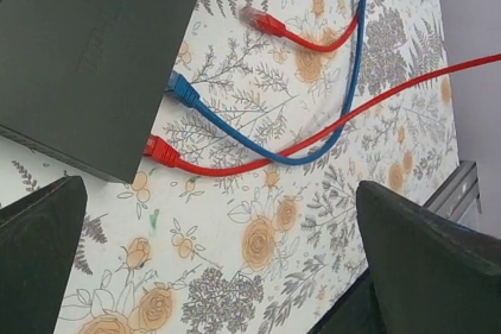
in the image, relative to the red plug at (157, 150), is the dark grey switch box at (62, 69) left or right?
left
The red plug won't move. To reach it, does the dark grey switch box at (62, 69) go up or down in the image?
down
